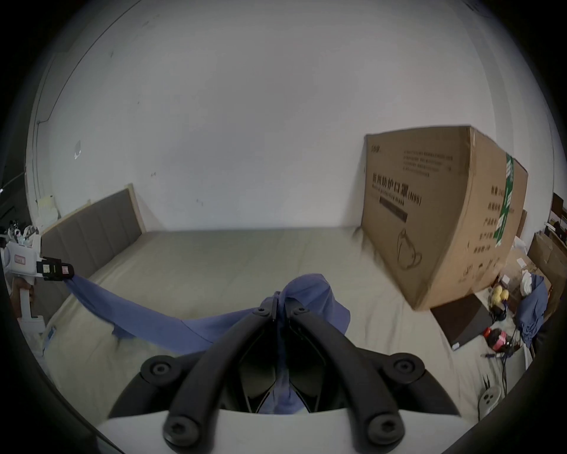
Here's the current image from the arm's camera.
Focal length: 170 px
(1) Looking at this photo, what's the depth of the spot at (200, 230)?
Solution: Roughly 94.7 centimeters
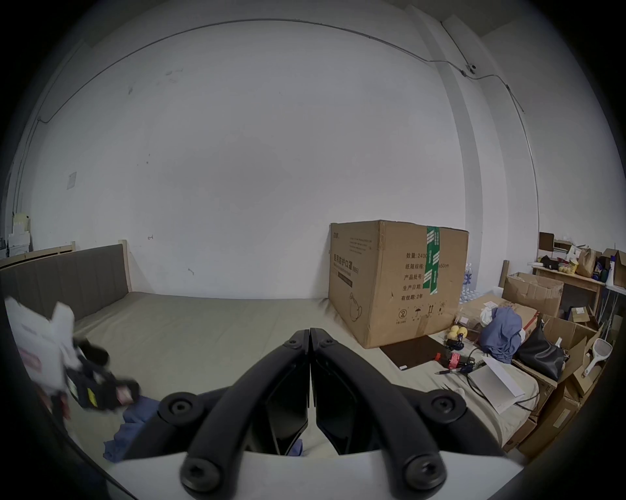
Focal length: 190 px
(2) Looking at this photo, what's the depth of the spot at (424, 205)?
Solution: Roughly 131.7 centimeters
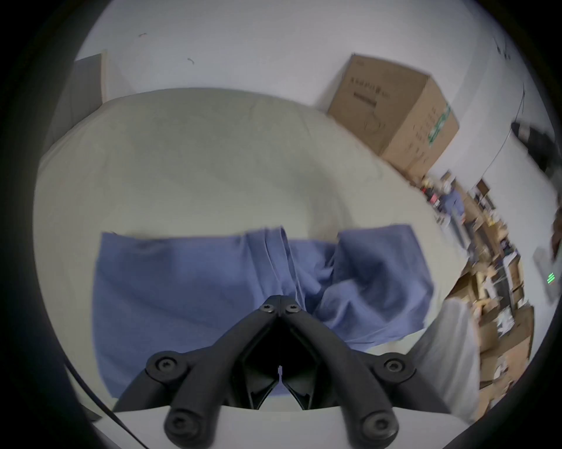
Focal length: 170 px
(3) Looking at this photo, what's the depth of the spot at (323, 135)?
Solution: Roughly 52.6 centimeters
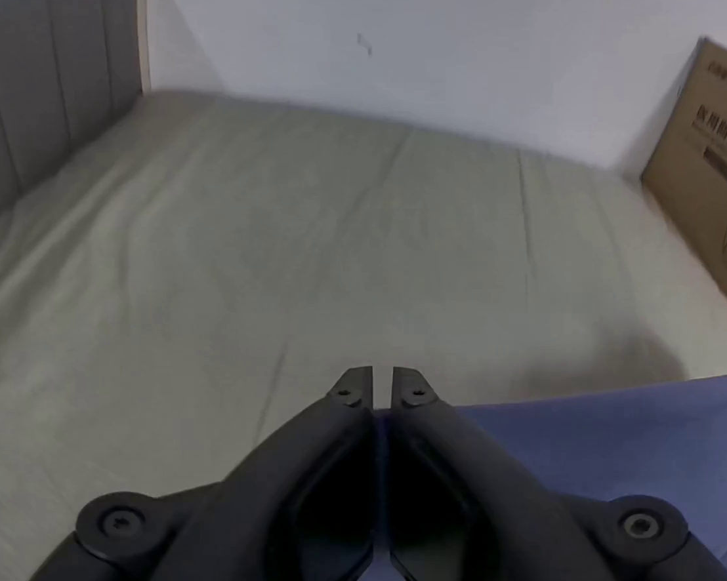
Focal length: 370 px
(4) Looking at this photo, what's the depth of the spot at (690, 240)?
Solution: Roughly 72.8 centimeters
